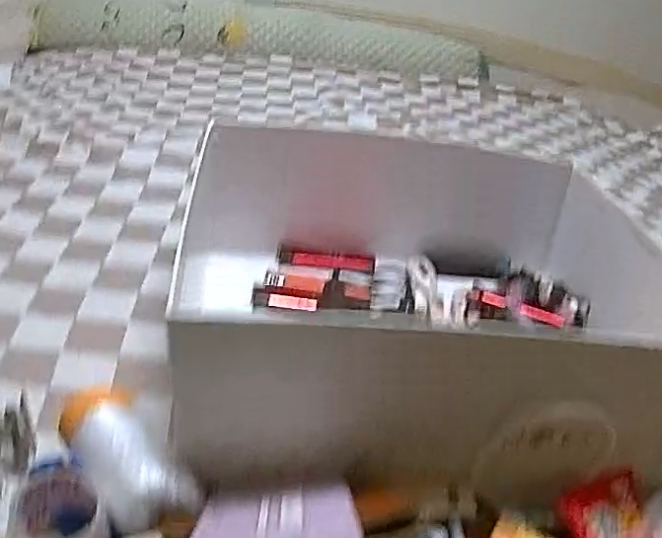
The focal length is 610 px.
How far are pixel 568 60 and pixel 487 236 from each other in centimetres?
103.2

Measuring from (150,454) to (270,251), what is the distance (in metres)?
0.275

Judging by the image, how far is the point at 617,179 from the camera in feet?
2.813

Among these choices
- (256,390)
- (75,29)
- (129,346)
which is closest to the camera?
(256,390)

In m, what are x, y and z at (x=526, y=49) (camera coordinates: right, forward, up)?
(0.447, 1.309, 0.532)

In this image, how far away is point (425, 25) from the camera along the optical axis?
125.9 centimetres

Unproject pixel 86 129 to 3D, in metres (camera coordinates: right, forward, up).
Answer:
(-0.296, 0.697, 0.185)

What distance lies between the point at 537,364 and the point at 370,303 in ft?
0.496

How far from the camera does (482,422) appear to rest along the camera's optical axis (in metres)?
0.276

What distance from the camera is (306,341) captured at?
0.793 ft

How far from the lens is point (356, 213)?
1.651 feet

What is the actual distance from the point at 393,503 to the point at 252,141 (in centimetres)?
30.8

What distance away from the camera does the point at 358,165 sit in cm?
48.2

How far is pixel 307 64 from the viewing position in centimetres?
108.4

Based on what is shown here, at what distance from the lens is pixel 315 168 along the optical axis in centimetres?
48.0

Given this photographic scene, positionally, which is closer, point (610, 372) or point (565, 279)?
point (610, 372)

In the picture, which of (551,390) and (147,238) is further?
(147,238)
